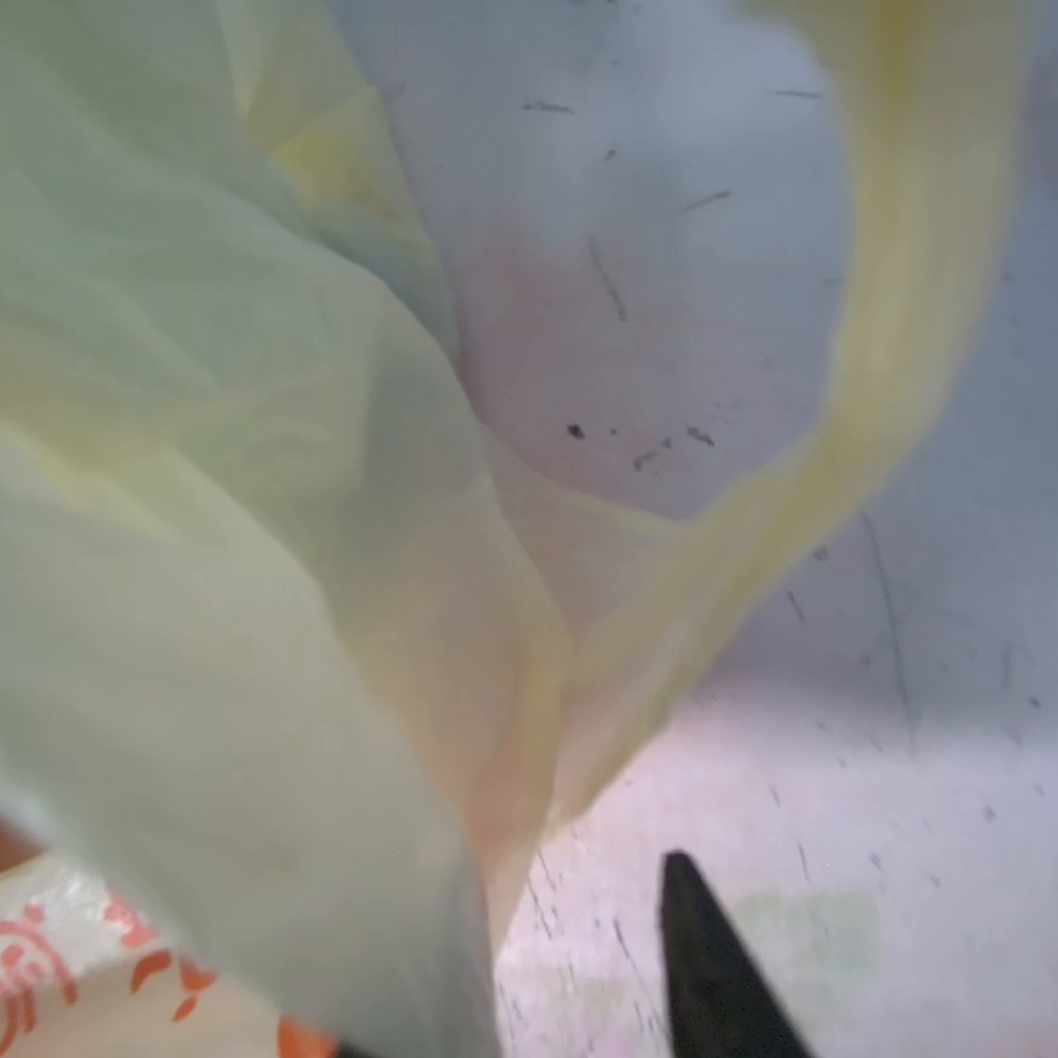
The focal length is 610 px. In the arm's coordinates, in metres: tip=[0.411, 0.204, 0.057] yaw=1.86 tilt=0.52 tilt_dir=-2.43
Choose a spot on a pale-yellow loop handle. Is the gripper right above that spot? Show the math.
Pale-yellow loop handle: pixel (909, 295)
Going straight down, the gripper lands at: (595, 783)
Gap right in the image ~ 0.061 m
Gap up in the image ~ 0.093 m
Image right, in the arm's axes = (cos(yaw), sin(yaw)) = (cos(1.86), sin(1.86)) = (-0.285, 0.958)
Image up, in the arm's axes = (-sin(yaw), cos(yaw)) = (-0.958, -0.285)
Move = gap right * image right + gap up * image up = 0.061 * (-0.285, 0.958) + 0.093 * (-0.958, -0.285) = (-0.106, 0.032) m
Goal = tip + move = (0.411, 0.204) + (-0.106, 0.032) = (0.305, 0.236) m
Length of the move = sqrt((-0.106)**2 + 0.032**2) = 0.111 m
Lined up (within 0.02 m)? 0.111 >= 0.02, so no
